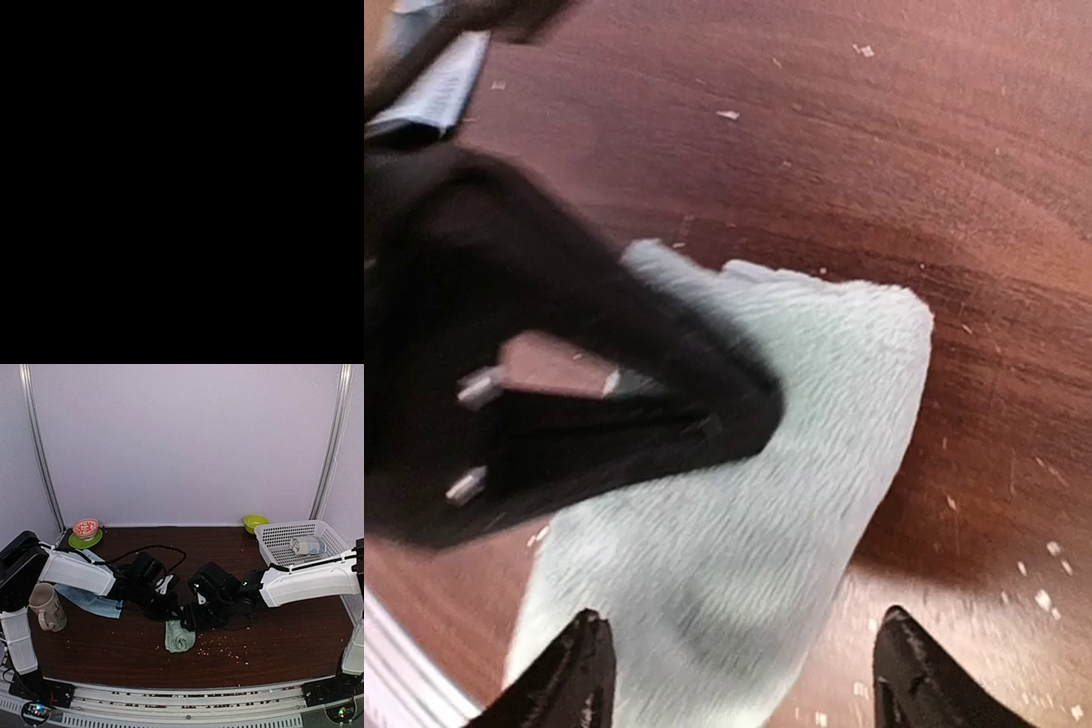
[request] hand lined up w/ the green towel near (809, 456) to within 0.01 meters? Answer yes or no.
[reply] No
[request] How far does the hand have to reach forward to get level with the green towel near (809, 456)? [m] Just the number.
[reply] 0.027
